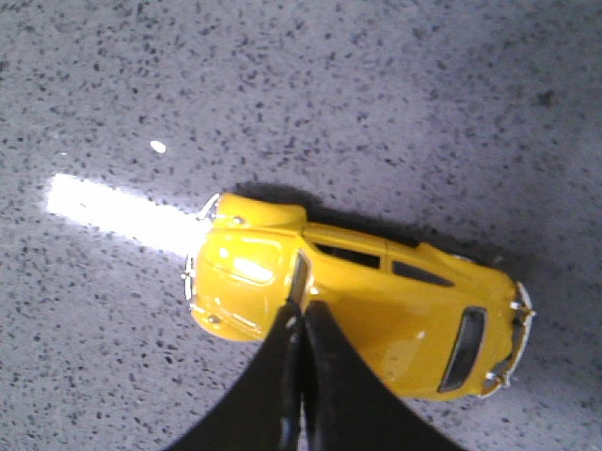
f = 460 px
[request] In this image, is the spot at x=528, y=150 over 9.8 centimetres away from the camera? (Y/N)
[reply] Y
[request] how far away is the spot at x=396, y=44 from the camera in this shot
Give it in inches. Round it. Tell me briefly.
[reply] Along the camera's viewing axis, the spot at x=396, y=44 is 6 inches out.
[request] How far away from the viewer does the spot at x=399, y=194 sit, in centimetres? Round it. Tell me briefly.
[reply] The spot at x=399, y=194 appears at a camera distance of 16 centimetres.
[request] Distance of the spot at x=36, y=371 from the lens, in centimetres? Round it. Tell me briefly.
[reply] The spot at x=36, y=371 sits 19 centimetres from the camera.
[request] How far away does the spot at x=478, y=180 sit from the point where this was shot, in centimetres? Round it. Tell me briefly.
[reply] The distance from the camera to the spot at x=478, y=180 is 16 centimetres.
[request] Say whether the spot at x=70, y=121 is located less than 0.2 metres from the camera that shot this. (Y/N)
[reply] Y
